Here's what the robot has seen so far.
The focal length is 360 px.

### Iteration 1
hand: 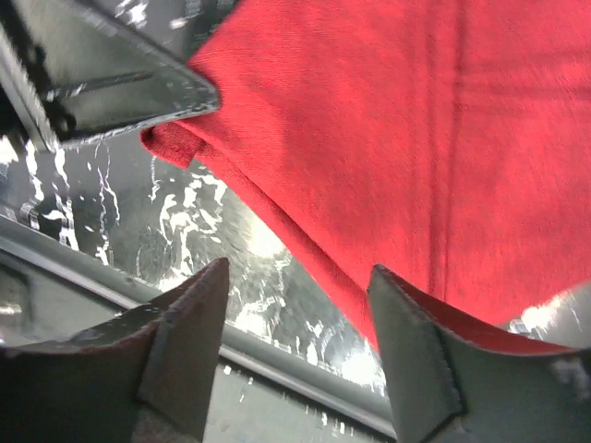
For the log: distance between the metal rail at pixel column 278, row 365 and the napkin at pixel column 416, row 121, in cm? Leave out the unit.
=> 20.3
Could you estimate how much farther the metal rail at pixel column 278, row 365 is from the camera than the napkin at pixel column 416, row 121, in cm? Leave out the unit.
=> 11.0
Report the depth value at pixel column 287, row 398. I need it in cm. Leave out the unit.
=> 28.1
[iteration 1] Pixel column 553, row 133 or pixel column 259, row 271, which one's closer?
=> pixel column 553, row 133
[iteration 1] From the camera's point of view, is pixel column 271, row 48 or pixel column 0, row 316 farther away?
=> pixel column 0, row 316

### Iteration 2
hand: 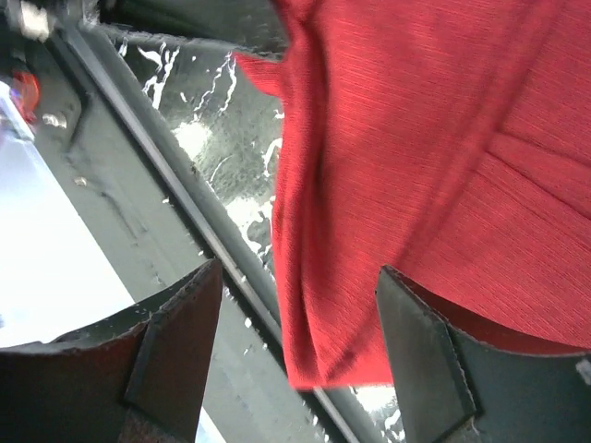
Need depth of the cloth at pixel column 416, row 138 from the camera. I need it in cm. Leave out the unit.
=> 16.3
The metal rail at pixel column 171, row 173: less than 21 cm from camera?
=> no

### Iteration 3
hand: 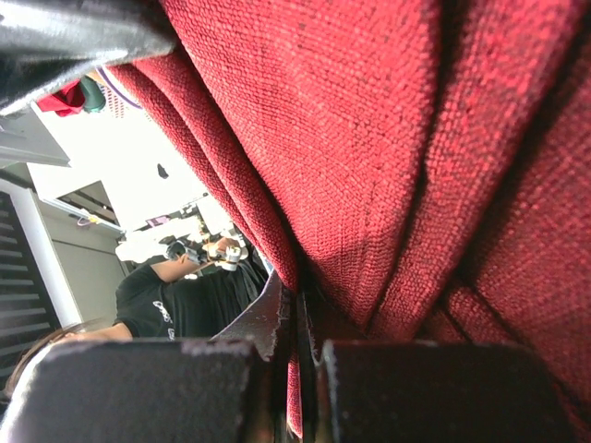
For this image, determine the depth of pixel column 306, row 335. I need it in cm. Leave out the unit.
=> 7.9
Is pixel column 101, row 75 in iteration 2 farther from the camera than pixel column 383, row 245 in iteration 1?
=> yes
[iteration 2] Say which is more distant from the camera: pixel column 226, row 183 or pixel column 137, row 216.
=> pixel column 137, row 216

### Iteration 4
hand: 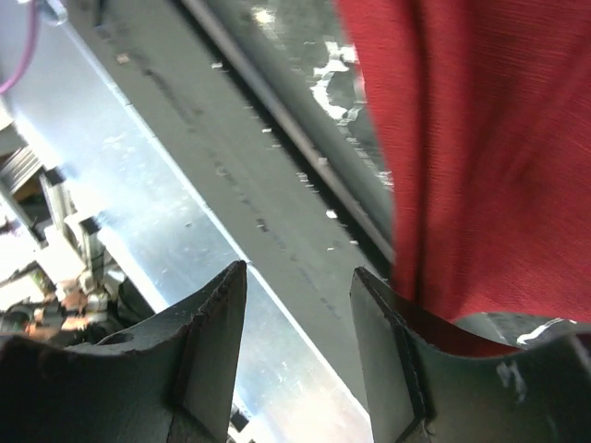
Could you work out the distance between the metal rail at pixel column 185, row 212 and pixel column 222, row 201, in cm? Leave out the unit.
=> 7.8
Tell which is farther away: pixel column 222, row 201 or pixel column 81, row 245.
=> pixel column 81, row 245

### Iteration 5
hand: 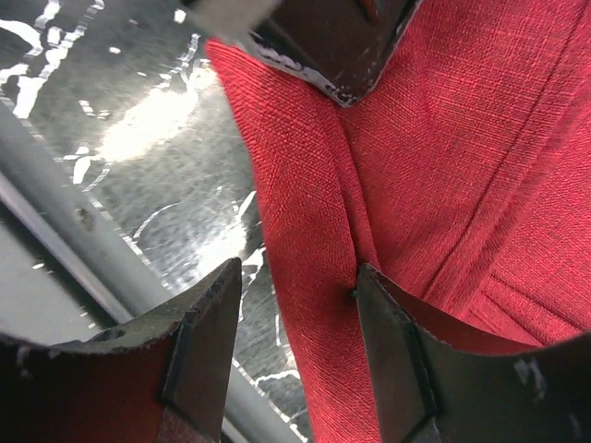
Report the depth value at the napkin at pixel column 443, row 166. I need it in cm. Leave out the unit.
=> 14.5
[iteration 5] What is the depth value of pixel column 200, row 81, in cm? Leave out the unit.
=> 14.5
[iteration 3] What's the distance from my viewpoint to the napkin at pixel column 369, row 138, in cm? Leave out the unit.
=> 6.4
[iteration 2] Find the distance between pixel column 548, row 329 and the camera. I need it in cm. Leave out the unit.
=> 15.7
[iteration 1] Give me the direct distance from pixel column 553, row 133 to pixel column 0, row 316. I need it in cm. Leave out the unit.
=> 50.1
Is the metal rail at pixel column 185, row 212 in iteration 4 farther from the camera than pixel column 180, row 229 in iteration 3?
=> no
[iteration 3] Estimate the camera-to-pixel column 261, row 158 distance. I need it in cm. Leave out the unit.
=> 9.3
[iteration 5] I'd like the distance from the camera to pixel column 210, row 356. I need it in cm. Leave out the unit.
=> 10.4
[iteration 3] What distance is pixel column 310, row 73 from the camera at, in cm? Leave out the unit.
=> 6.5
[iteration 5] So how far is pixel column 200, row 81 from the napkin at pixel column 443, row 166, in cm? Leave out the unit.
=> 10.4
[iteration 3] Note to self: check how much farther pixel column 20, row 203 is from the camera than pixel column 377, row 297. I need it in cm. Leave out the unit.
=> 298.3
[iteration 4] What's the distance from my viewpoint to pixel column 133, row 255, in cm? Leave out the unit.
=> 55.7
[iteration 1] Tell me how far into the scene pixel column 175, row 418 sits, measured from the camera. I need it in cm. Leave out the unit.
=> 9.0
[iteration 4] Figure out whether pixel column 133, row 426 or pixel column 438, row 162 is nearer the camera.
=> pixel column 133, row 426
